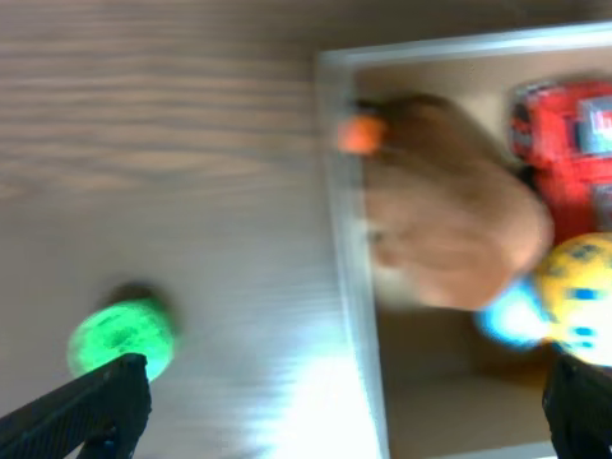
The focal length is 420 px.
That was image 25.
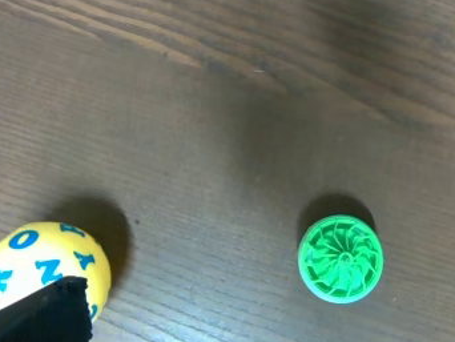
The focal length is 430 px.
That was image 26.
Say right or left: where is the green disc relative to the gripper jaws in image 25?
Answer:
left
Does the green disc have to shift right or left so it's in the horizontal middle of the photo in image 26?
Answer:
left
